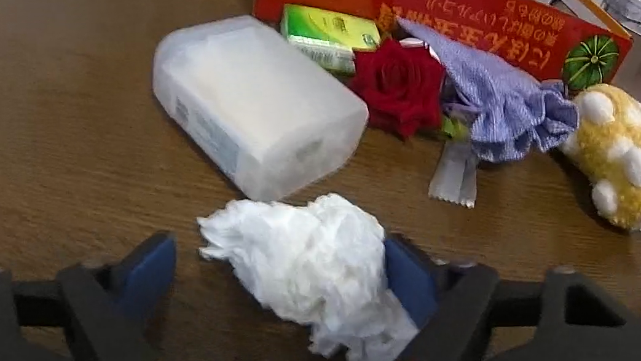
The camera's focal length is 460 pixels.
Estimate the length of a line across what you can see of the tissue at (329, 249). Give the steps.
Real size ≈ 4.5 cm
Endpoints: (275, 313), (363, 211)
Apparent size = sqrt((363 - 275)^2 + (313 - 211)^2) = 135 px
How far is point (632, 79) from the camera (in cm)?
45.4
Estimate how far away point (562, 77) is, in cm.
34.3
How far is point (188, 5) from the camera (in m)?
0.33
